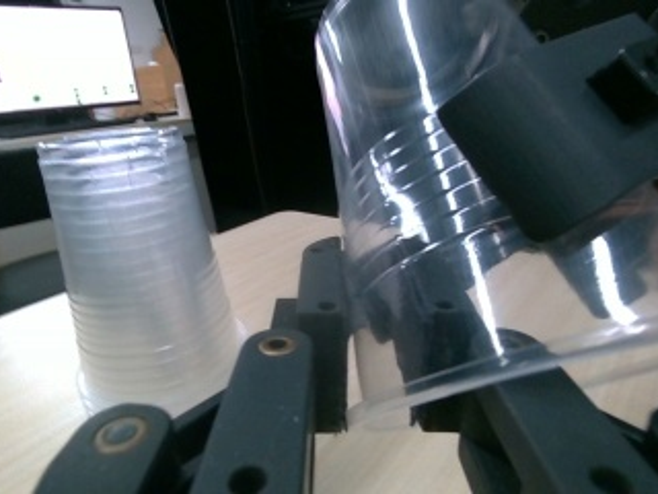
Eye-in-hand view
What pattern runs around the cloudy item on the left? Horizontal ridges
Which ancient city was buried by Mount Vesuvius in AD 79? Pompeii was buried when Mount Vesuvius erupted in AD 79.
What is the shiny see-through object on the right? It is a clear plastic cup, tilted and upside down.
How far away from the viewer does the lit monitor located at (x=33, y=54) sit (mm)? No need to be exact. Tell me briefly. Somewhere near 1378 mm.
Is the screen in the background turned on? Yes, the screen is lit up.
